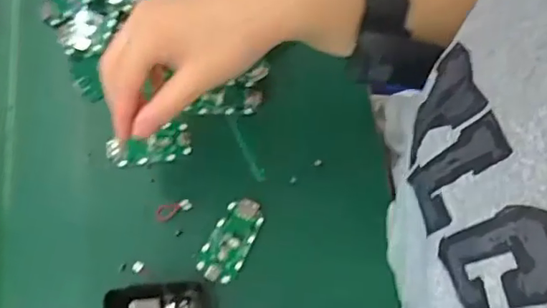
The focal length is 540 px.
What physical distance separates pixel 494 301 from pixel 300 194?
0.21 m

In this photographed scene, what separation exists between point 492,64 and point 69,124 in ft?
1.17

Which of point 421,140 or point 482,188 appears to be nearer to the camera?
point 482,188

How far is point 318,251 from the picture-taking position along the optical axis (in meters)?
0.43

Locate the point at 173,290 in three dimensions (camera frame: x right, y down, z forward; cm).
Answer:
(-7.1, 9.7, 38.8)

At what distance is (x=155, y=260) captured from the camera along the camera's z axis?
19.66 inches

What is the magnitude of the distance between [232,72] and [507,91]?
0.17 meters

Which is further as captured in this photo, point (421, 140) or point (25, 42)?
point (25, 42)

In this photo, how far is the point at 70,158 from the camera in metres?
0.47

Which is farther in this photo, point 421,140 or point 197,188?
point 197,188

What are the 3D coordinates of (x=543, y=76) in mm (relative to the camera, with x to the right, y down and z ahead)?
(109, -31, 221)

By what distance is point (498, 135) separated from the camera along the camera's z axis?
23.9 cm

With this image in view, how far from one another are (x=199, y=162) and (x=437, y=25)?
8.85 inches

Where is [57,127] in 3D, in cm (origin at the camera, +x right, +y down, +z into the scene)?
(-18.6, -2.3, 46.4)

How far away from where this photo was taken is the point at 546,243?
0.23 meters

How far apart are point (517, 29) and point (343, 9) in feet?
0.45

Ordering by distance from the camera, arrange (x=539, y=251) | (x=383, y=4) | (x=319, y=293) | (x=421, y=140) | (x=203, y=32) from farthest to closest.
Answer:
(x=319, y=293), (x=383, y=4), (x=203, y=32), (x=421, y=140), (x=539, y=251)

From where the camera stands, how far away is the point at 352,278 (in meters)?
0.43

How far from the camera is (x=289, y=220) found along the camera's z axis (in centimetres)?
43.5

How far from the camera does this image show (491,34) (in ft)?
0.80

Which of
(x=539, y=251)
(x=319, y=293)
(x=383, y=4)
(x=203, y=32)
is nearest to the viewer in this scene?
(x=539, y=251)

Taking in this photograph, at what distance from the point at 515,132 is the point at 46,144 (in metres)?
0.38

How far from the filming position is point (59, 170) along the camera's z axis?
1.537ft
